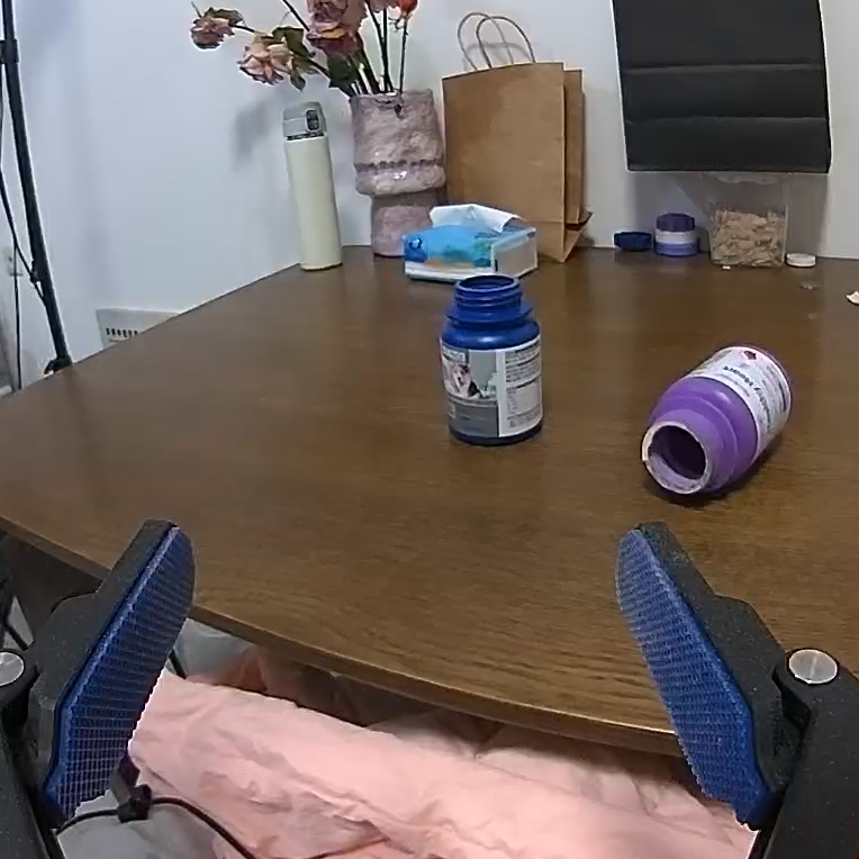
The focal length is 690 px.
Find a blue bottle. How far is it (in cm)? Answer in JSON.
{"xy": [491, 360], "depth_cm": 41.2}
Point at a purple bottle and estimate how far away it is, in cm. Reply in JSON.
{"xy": [716, 421], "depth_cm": 33.0}
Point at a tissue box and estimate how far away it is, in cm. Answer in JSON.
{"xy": [469, 244], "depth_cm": 79.1}
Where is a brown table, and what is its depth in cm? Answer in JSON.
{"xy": [810, 591], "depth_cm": 25.8}
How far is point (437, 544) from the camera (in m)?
0.342
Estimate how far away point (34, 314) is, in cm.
171.5
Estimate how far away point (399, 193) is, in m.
0.968
